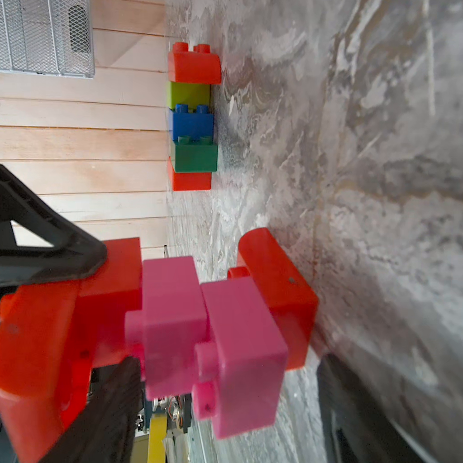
**Camera-relative depth: does the red lego brick at pixel (192,67) move closer or farther to get to the pink brick at pixel (241,365)?**
Closer

**Is the width of the pink brick at pixel (241,365) over 5 centimetres? Return a boolean.**
False

**Vertically in the frame, which direction is the pink brick at pixel (241,365) from the red lego brick at pixel (192,67): down or up?**
Down

